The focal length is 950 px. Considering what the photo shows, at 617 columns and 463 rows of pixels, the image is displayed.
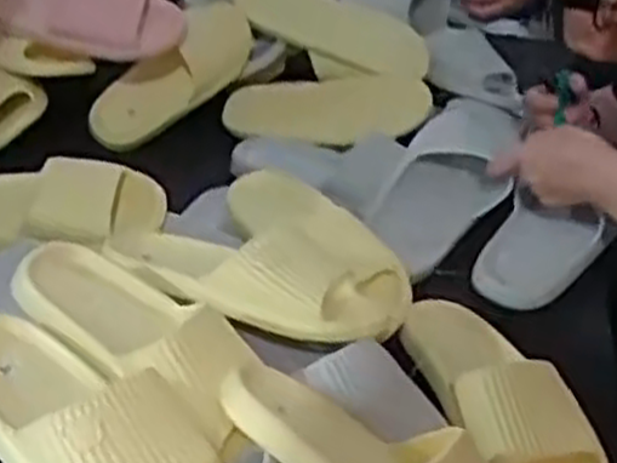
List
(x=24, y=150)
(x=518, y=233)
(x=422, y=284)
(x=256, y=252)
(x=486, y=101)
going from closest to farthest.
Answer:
(x=256, y=252)
(x=422, y=284)
(x=518, y=233)
(x=24, y=150)
(x=486, y=101)

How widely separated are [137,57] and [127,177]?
296 millimetres

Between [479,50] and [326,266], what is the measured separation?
0.688 metres

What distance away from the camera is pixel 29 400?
0.642 meters

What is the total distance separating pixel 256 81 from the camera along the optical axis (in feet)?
4.631

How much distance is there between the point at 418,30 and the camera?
55.96 inches

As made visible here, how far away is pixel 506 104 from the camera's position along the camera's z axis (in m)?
1.344

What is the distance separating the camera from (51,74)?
46.78 inches

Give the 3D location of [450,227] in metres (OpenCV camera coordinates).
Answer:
(0.181, -0.005, 1.215)

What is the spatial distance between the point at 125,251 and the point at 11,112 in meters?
0.419

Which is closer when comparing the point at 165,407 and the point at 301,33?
the point at 165,407

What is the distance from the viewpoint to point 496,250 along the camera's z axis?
3.647ft

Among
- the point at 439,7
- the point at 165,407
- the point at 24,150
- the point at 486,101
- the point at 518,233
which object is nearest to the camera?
the point at 165,407

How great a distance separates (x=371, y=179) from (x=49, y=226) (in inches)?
17.38

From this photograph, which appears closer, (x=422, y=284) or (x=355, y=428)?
(x=355, y=428)

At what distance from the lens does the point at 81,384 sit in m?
0.680

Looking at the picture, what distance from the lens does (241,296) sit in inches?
30.46

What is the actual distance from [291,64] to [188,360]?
2.532 ft

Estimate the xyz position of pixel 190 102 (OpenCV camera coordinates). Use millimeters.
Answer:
(-154, -169, 1253)

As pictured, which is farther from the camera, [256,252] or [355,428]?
[256,252]

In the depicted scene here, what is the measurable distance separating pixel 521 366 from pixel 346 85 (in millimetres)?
641

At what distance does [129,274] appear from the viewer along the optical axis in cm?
78.7

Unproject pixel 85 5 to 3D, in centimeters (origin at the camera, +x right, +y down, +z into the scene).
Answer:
(-28.5, -28.8, 122.1)
